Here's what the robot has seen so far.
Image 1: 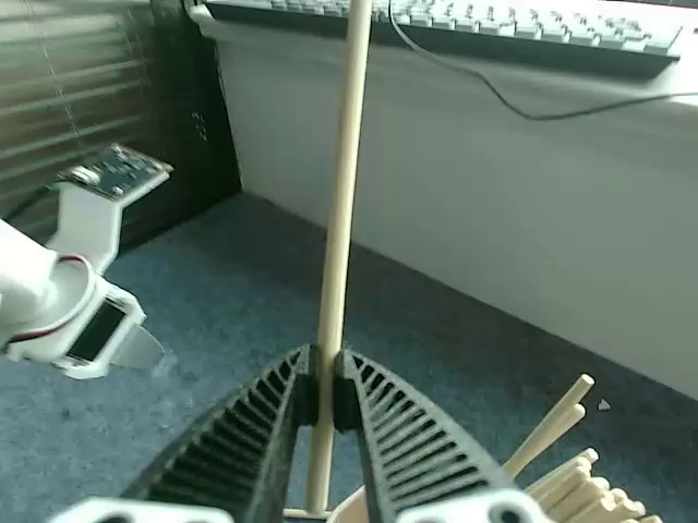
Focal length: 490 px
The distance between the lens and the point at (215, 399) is 50.1 cm.
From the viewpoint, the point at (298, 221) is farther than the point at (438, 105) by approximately 30.7 cm.
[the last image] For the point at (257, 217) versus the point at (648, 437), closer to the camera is the point at (648, 437).
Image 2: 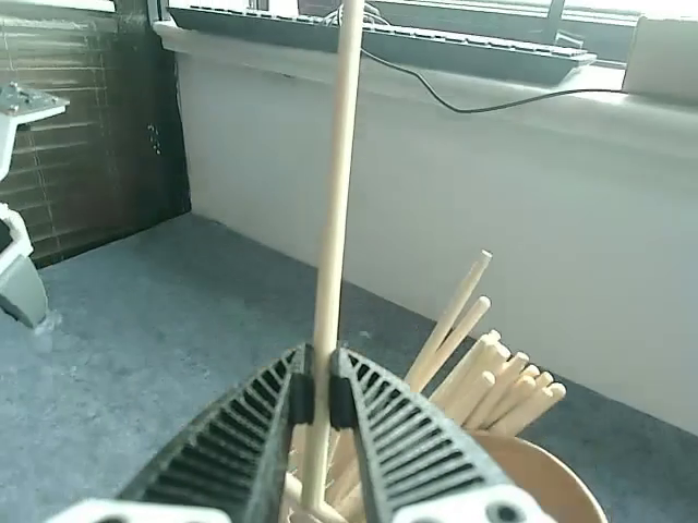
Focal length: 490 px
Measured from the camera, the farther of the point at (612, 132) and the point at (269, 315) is the point at (269, 315).
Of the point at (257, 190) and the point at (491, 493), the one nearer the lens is the point at (491, 493).
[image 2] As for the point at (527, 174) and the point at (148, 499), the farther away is the point at (527, 174).
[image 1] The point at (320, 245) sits 71.9 cm from the camera.
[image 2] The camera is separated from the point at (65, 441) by 40.3 cm.
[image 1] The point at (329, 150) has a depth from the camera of 66.1 cm.
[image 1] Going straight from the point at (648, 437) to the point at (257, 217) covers 61.1 cm.
